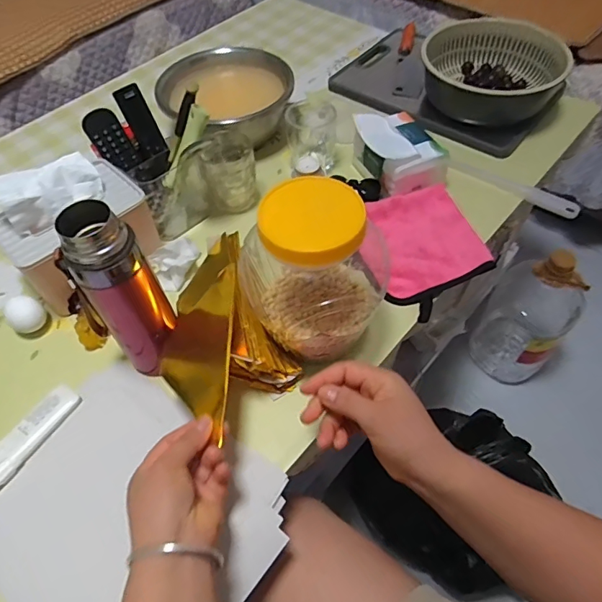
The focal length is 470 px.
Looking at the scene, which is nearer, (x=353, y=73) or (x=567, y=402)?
(x=353, y=73)

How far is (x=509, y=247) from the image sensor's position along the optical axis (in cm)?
107.6

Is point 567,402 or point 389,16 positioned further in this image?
point 567,402

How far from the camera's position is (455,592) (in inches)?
30.79

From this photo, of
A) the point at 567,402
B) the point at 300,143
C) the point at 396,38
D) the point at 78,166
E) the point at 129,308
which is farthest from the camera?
the point at 567,402

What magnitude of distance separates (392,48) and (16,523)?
3.059ft

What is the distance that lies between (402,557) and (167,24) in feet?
4.91

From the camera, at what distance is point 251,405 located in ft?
1.68

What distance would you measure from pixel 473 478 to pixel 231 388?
0.26 metres

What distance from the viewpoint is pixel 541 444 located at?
146.5 cm

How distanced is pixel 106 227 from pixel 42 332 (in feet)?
0.86

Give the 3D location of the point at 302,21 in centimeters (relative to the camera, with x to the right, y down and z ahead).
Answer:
(0.2, -61.5, 103.0)

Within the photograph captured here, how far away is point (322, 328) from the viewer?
49.6 centimetres

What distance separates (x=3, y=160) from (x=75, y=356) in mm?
430

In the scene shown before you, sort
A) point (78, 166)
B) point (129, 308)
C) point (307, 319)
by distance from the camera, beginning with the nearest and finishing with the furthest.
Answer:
point (129, 308) → point (307, 319) → point (78, 166)

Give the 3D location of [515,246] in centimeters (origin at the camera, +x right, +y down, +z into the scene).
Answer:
(49.4, -12.5, 107.7)

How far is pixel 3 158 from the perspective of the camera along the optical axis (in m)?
0.78

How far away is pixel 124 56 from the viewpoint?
53.06 inches

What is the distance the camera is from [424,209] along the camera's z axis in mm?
649

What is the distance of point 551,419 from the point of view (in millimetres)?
1446

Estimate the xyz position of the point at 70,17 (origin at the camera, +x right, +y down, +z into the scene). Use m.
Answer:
(-0.616, -0.757, 1.252)

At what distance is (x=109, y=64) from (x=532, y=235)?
50.71 inches
